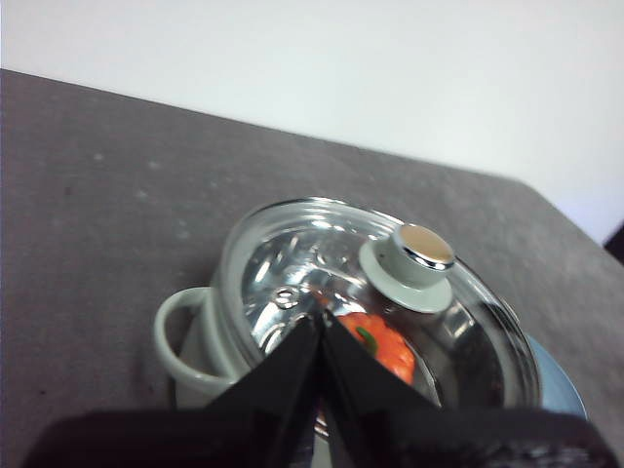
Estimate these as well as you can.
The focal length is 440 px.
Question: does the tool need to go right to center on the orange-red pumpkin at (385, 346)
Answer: yep

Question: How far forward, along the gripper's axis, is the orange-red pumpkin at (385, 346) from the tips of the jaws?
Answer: Around 16.6 centimeters to go.

